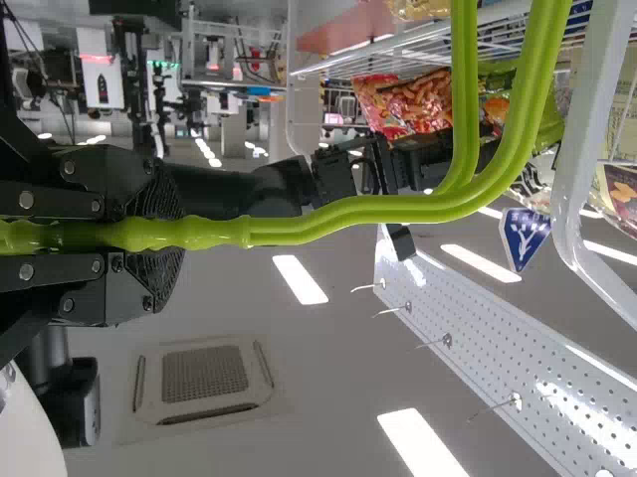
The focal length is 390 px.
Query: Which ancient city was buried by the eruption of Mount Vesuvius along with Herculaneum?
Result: Pompeii was buried along with Herculaneum in AD 79.
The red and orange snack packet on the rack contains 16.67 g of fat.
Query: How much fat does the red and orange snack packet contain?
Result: 16.67 g
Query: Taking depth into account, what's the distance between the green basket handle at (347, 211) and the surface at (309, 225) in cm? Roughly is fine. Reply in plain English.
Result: Roughly 2 centimeters in a straight line.
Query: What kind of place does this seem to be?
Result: It looks like an indoor shop, with packaged goods on racks and bright ceiling lights.
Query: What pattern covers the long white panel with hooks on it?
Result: It is covered in a regular grid of small round holes.
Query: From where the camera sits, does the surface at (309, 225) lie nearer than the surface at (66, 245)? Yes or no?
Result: No.
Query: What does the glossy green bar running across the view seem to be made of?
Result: It seems to be made of smooth, shiny plastic.
